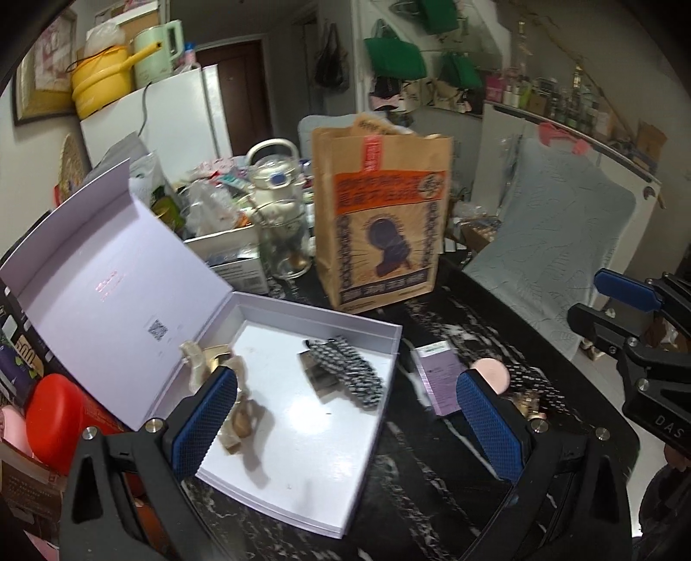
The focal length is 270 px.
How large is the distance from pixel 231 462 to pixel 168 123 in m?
0.944

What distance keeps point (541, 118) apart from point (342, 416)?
1664 mm

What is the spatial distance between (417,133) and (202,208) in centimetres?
215.8

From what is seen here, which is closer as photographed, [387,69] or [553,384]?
[553,384]

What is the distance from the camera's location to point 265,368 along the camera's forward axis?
0.311 metres

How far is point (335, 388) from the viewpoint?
0.951ft

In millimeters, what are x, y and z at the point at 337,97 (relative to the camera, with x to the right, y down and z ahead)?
(-62, -1648, 1807)

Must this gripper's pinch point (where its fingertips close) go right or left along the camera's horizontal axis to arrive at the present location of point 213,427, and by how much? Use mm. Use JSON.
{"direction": "left", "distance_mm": 49}

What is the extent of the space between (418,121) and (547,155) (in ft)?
5.452

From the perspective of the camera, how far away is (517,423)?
6.6 cm

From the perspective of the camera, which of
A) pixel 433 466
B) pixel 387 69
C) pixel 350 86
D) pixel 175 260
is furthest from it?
pixel 350 86

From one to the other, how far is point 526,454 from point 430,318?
12.38 inches

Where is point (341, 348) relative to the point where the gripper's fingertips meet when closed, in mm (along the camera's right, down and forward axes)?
(-3, 31, 174)

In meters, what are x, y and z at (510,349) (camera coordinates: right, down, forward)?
(0.230, 0.079, 0.309)

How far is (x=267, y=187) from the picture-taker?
42.3 centimetres

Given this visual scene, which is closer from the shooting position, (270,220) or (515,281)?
(270,220)

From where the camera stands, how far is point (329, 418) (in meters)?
0.263

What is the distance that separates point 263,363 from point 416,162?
0.973ft

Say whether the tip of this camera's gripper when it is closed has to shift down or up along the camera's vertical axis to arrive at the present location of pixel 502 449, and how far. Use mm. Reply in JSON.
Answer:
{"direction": "down", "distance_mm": 17}

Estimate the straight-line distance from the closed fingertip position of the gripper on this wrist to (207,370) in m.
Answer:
0.171

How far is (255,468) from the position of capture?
0.726ft

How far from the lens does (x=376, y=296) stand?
36.0cm

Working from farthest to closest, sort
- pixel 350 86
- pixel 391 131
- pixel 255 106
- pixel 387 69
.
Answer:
pixel 255 106 → pixel 350 86 → pixel 387 69 → pixel 391 131

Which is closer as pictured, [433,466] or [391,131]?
[433,466]

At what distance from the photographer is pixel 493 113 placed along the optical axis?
1148mm

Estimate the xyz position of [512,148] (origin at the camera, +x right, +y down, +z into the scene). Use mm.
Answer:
(968, -827, 1135)

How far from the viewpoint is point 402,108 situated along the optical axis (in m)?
1.570
